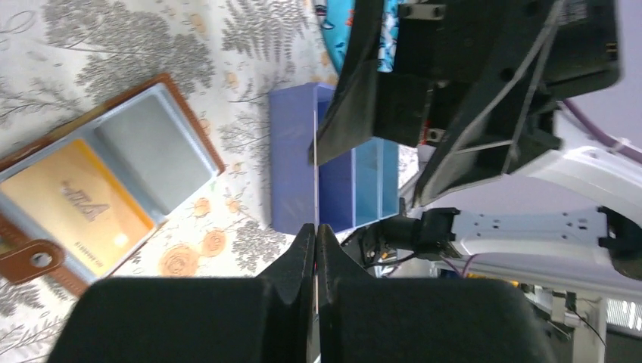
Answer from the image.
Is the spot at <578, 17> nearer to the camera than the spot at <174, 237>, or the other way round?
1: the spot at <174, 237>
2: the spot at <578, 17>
2
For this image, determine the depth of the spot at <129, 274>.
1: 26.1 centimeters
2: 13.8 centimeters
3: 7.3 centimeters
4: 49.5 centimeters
1
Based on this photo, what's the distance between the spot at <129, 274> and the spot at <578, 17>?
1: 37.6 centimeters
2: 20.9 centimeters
1
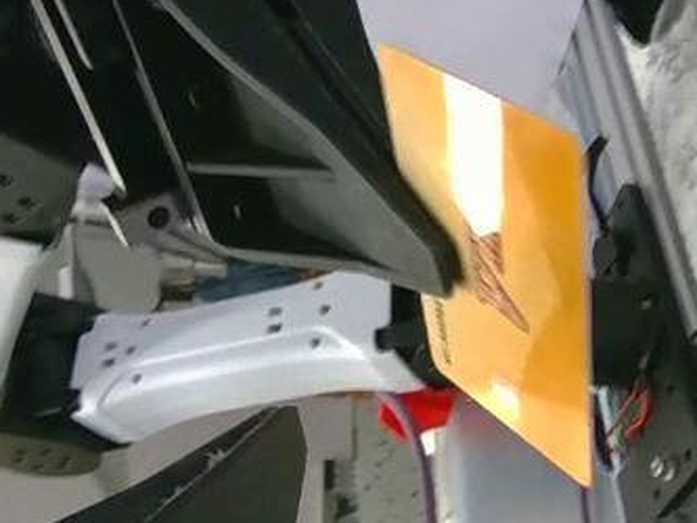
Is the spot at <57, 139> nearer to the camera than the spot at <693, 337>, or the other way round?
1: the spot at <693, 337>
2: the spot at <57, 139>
2
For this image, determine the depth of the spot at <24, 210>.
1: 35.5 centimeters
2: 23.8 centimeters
1
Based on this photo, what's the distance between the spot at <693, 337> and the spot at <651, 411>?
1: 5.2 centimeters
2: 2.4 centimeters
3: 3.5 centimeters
1
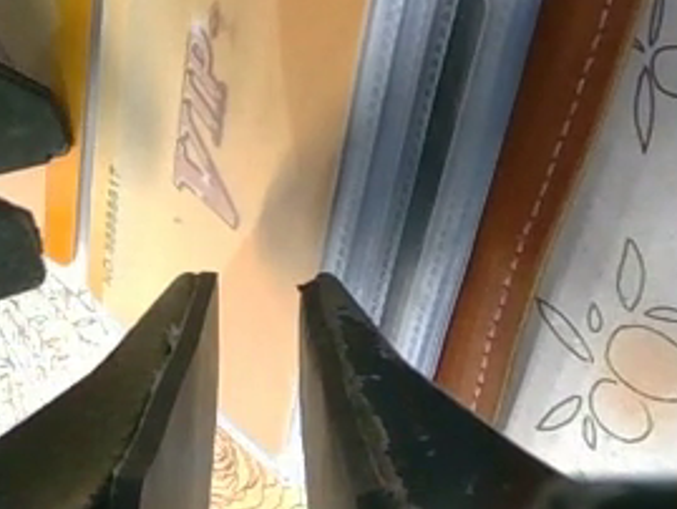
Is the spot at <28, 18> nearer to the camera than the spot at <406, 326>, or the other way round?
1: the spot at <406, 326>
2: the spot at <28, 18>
1
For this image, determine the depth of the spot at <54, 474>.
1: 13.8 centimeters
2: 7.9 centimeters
2
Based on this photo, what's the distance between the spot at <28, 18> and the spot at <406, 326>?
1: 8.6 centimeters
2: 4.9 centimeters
1
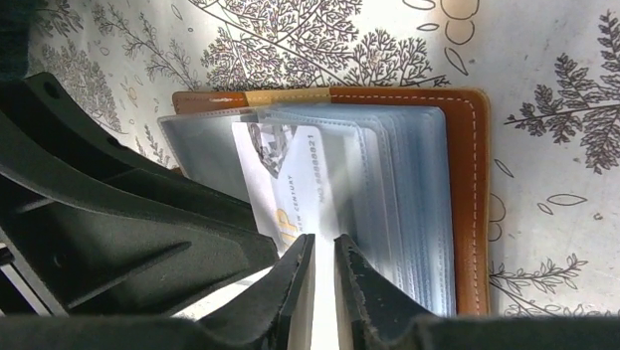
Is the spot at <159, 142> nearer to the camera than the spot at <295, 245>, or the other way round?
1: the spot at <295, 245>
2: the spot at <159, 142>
1
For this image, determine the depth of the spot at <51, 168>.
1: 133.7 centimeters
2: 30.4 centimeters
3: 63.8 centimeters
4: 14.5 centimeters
4
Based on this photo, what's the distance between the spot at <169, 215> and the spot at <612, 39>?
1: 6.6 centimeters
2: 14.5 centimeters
2
